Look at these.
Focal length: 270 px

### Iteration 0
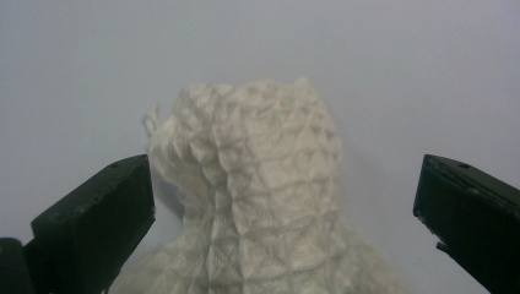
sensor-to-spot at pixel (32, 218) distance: 14 centimeters
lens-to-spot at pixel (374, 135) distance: 18 centimeters

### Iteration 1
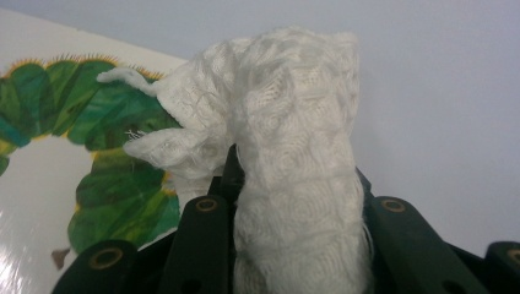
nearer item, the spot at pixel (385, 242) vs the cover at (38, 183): the spot at pixel (385, 242)
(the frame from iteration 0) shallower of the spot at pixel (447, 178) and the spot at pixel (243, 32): the spot at pixel (447, 178)
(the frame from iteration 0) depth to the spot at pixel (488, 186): 6 centimeters
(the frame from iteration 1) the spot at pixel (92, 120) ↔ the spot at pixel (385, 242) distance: 12 centimeters
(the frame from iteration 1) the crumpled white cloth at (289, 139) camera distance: 7 centimeters
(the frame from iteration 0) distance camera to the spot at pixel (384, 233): 14 centimeters
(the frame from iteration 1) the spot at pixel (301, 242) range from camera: 6 centimeters
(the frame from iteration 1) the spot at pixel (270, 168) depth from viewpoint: 7 centimeters
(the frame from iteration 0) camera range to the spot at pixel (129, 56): 20 centimeters
